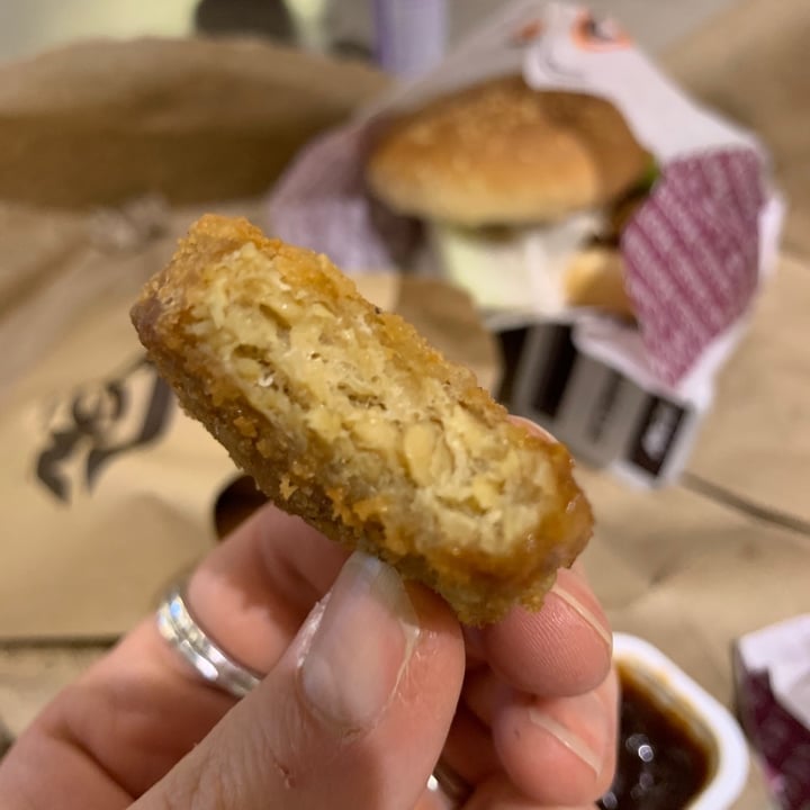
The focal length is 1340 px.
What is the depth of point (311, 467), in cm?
23.3
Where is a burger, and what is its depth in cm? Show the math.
Position in the image: (519, 192)
Endpoints: (381, 127), (618, 240)
Size in the image = √((618 − 381)² + (240 − 127)²) = 263 px
True size ≈ 8.5 cm
Depth = focal length × true size / size in the image = 1340 × 8.5 / 263 = 43.3 cm
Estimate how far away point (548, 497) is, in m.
0.230
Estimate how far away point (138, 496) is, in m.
0.377
